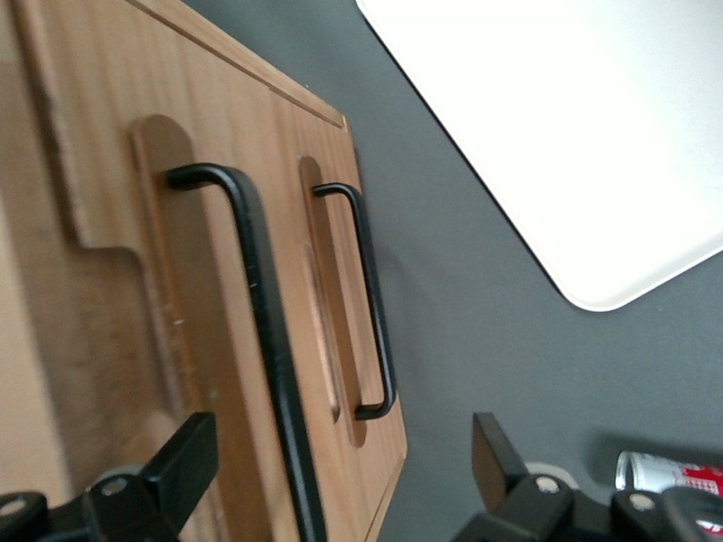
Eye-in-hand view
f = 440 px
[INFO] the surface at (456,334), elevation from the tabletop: 0.000 m
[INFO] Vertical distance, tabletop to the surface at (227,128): 0.226 m
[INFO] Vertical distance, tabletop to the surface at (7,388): 0.345 m
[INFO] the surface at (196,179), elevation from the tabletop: 0.275 m
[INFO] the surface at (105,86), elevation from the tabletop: 0.297 m
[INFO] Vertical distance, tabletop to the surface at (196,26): 0.235 m
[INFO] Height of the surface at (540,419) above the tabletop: 0.000 m
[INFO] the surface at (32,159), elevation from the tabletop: 0.327 m
